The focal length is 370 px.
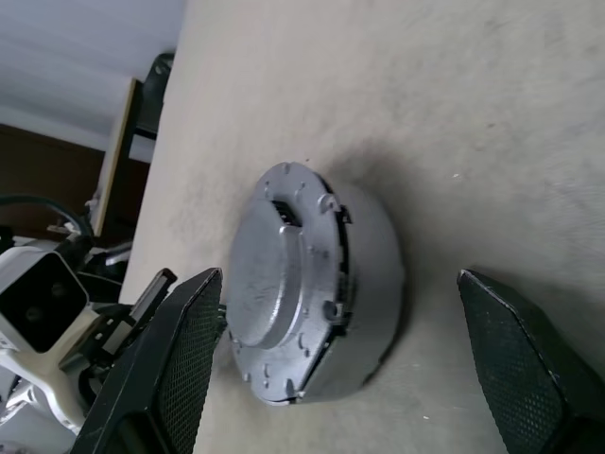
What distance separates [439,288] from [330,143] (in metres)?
0.089

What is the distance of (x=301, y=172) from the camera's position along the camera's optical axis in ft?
0.410

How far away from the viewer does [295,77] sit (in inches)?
8.40

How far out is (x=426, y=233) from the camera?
0.370 ft

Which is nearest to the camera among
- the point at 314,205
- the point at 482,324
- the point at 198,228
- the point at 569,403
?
the point at 569,403

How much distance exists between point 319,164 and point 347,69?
0.045m

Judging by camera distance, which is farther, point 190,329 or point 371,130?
point 371,130

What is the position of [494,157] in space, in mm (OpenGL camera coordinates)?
(53, 18, -99)

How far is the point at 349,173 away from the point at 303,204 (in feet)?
0.142

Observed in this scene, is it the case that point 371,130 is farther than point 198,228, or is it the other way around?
point 198,228

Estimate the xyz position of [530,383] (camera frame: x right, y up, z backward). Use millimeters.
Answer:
(43, -29, -69)

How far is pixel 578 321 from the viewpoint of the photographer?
0.267 ft

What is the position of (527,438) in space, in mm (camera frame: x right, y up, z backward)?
(43, -40, -70)

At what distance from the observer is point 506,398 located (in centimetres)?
7.6

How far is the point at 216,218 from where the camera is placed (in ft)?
0.941

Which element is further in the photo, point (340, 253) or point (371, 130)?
point (371, 130)

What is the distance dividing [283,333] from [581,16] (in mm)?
111

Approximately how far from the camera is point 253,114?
0.851ft

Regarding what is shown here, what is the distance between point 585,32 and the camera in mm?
86

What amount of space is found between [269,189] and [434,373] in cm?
8.5

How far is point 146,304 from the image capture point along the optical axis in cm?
23.2

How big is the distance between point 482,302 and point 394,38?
0.362 ft

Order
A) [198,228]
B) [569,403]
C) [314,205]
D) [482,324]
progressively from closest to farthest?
[569,403]
[482,324]
[314,205]
[198,228]
